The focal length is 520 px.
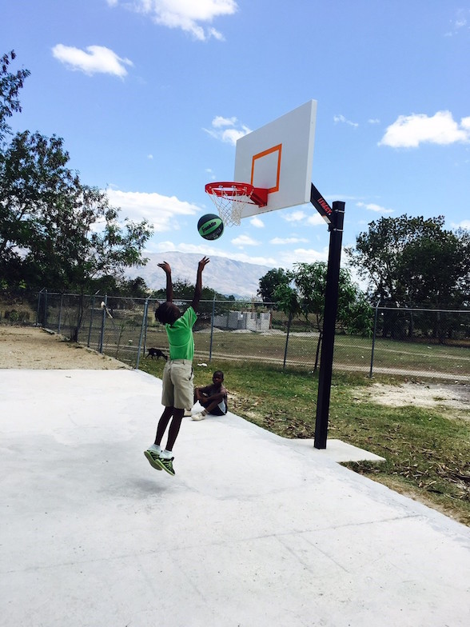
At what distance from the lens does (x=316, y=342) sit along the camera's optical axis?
27.0 metres

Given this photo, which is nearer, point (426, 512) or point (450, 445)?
point (426, 512)

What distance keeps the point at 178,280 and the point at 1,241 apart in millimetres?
26488

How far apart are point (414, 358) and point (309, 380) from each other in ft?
32.6

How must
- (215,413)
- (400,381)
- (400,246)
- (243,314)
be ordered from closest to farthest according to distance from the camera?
1. (215,413)
2. (400,381)
3. (243,314)
4. (400,246)

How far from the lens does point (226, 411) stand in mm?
7805

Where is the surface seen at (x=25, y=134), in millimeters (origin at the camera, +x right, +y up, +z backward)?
(-9997, 8512, -24688)

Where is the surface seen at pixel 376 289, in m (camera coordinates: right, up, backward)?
(13.71, 2.36, -50.06)

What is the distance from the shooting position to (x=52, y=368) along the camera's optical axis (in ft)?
38.7

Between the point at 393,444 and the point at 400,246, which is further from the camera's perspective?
the point at 400,246

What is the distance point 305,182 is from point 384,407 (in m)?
5.29

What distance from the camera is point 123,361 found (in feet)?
46.9

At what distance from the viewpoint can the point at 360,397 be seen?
1103 cm

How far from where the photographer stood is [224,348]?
2144cm

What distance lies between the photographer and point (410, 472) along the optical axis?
18.8 feet

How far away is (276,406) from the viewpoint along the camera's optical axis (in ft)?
30.0

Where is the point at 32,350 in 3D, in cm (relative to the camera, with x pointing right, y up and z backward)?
(-617, -113, -1577)

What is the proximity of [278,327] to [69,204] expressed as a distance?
74.9 ft

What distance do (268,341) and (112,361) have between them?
1404cm

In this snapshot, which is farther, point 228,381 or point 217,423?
point 228,381

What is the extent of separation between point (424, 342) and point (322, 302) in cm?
1858

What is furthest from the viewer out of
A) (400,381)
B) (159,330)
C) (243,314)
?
(243,314)

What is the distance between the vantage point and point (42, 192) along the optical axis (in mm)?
24312
